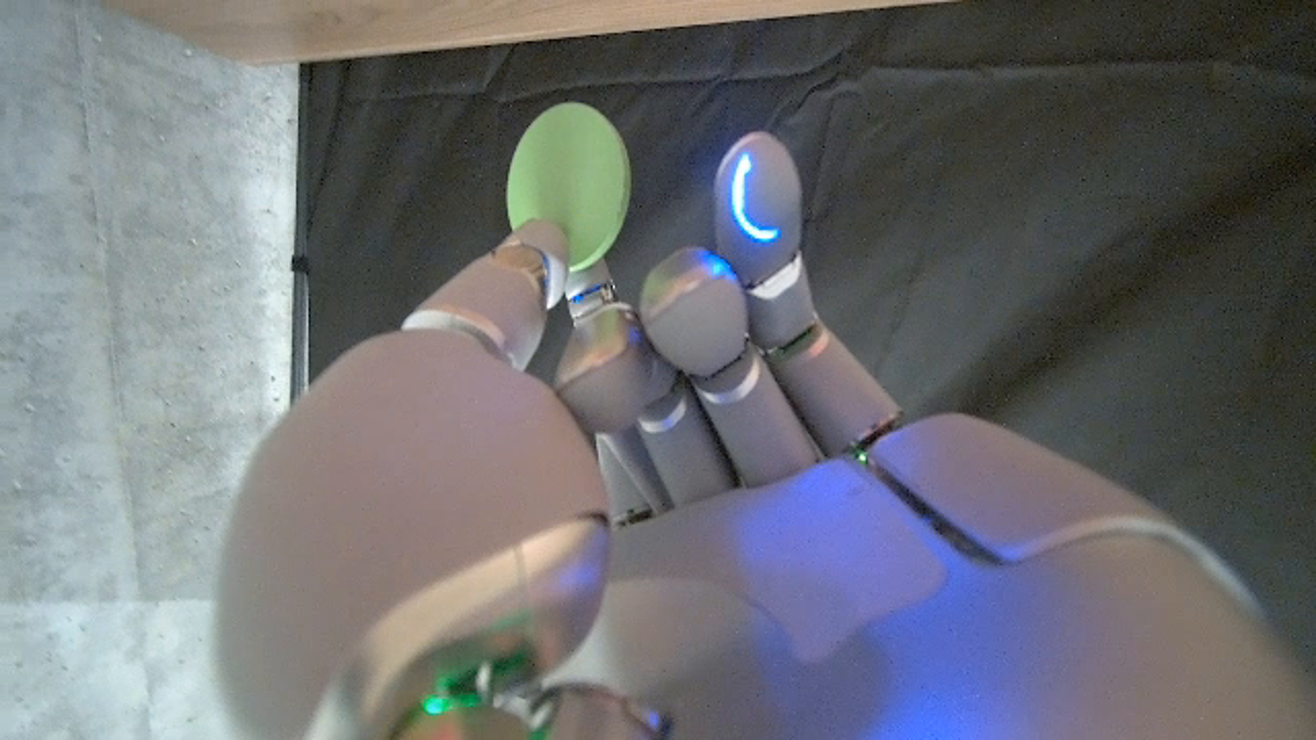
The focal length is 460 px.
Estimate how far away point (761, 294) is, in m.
0.09
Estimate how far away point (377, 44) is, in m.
0.56
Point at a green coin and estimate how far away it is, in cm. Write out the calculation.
Location: (568, 175)
Opposite edges: (519, 143), (624, 218)
Size in pixels = √((624 − 519)² + (218 − 143)²) = 129 px
True size ≈ 3.5 cm
Distance from the camera = focal length × true size / size in pixels = 460 × 3.5 / 129 = 12.5 cm
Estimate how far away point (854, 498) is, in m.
0.07
